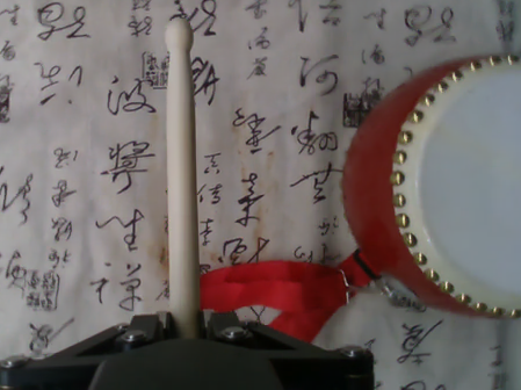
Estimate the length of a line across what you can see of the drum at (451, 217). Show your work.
Physical size ≈ 16.3 cm
Opposite edges: (451, 63), (451, 310)
Size in the image = 310 - 63 = 247 px
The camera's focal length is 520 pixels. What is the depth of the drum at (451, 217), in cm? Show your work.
Depth = focal length × physical size / size in the image = 520 × 16.3 / 247 = 34.3 cm
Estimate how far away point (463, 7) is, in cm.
44.1
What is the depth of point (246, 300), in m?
0.422
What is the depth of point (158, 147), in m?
0.432
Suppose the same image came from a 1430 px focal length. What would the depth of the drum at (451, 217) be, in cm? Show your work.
Depth = focal length × physical size / size in the image = 1430 × 16.3 / 247 = 94.4 cm
